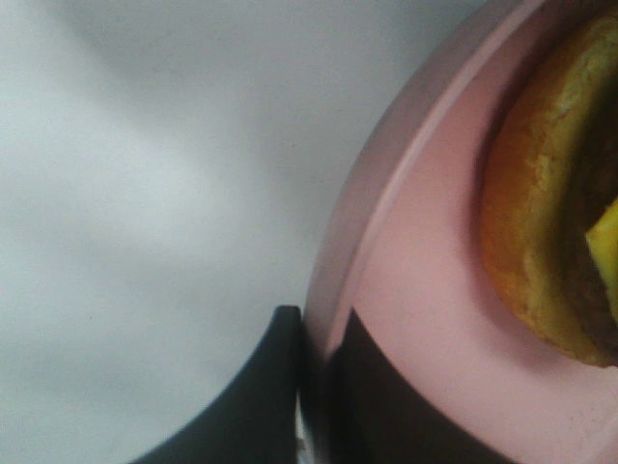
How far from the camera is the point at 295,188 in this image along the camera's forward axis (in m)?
0.248

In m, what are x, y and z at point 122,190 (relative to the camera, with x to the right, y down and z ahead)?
(-0.082, -0.010, 0.214)

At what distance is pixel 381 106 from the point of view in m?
0.255

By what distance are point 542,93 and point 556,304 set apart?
0.168 ft

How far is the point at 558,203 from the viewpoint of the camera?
0.112m

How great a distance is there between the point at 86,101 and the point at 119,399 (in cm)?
14.5

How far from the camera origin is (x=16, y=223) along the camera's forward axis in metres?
0.201

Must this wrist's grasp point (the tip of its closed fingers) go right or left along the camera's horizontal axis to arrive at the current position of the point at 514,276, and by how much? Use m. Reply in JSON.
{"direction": "right", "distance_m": 0.051}

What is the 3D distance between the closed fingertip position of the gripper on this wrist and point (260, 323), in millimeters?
148

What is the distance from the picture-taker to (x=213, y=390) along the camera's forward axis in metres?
0.264

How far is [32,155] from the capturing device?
0.196 metres

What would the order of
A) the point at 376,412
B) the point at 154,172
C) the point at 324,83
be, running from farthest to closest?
the point at 324,83
the point at 154,172
the point at 376,412

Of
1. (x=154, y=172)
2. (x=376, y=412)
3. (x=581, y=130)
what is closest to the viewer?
(x=376, y=412)

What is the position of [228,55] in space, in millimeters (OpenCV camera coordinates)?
(-36, -71, 217)

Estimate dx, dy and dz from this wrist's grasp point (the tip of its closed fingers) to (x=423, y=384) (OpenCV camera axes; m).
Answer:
(0.031, 0.014, 0.010)

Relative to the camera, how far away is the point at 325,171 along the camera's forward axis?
0.829 ft

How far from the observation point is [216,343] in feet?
0.839

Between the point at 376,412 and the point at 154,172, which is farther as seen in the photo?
the point at 154,172

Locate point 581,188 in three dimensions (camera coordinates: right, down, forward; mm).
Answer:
(61, -6, 109)

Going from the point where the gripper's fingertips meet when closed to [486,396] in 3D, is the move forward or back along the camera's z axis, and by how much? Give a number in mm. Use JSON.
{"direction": "forward", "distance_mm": 22}

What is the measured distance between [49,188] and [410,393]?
179 millimetres

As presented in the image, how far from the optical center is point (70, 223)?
0.209 meters

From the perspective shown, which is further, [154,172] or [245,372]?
[154,172]

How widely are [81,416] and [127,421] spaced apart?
23 mm

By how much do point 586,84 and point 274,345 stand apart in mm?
87

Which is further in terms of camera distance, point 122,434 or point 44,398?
point 122,434

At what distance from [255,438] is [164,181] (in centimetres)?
17.2
